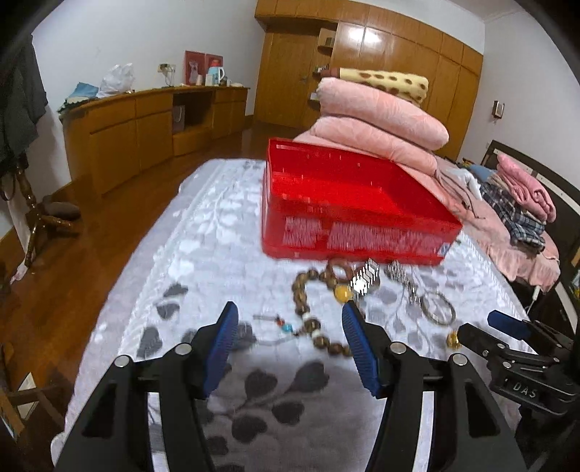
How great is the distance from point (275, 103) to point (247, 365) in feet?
13.189

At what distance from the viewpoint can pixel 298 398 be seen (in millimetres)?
120

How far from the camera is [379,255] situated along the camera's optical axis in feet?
0.750

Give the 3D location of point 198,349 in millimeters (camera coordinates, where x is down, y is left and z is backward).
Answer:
(37, 34, -71)

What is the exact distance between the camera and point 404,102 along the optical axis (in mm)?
755

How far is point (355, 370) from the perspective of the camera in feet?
0.460

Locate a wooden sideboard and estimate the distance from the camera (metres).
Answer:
[137, 127], 1.065 metres

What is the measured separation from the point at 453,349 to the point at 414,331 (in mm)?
52

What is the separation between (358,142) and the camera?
2.869ft

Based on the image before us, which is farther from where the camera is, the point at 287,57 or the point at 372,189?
the point at 287,57

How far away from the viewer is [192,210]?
260 millimetres

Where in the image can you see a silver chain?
(402, 279)

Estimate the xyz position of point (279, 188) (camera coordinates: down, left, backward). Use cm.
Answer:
(-9.4, 1.7, -34.7)

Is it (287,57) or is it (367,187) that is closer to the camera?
(367,187)

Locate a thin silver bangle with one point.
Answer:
(437, 309)

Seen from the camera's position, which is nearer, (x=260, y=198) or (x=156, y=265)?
(x=156, y=265)

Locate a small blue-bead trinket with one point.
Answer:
(279, 322)

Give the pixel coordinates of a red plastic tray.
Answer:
[347,203]

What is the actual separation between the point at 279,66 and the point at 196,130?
7.726 feet

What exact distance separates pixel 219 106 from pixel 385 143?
1808 millimetres

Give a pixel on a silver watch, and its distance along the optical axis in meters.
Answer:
(364, 279), 0.200 meters

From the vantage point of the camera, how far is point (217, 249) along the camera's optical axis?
0.216 metres

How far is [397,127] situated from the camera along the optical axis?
793 millimetres
